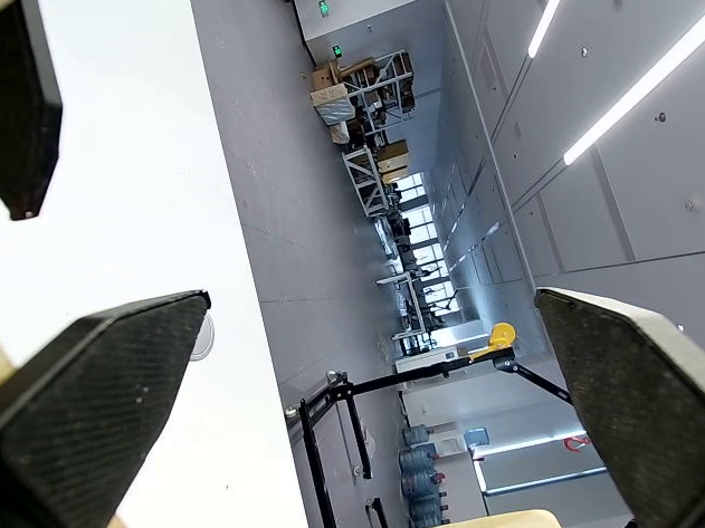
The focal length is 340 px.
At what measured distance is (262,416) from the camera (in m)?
0.350

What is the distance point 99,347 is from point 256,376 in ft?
1.080

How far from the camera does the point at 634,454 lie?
0.061m

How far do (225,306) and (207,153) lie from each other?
0.186 m

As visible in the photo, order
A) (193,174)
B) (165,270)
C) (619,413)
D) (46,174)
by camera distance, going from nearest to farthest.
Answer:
(619,413) < (46,174) < (165,270) < (193,174)

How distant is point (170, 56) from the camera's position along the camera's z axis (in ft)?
1.296

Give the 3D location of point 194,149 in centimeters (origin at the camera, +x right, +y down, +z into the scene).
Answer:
(-17.4, -12.7, 38.9)

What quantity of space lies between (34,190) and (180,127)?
1.080 feet

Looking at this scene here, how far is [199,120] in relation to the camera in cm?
41.4

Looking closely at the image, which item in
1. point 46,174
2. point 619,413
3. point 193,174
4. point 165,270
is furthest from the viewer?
point 193,174

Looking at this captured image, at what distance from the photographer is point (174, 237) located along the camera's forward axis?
31.2 centimetres

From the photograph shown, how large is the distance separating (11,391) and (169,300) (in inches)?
1.32

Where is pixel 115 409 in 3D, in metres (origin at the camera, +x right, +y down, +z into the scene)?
(-0.044, 0.027, 0.064)

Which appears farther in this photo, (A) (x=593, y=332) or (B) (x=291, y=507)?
(B) (x=291, y=507)

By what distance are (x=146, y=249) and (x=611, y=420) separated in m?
0.303

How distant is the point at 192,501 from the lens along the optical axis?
238 mm

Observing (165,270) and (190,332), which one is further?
(165,270)

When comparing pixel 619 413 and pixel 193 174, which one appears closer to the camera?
pixel 619 413

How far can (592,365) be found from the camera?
0.237 ft

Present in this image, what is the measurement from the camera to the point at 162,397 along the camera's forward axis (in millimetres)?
79

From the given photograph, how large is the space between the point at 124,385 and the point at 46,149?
2.42 inches

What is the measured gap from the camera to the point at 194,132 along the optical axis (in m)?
0.399

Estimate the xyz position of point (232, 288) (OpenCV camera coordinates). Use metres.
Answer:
(-0.131, 0.027, 0.376)
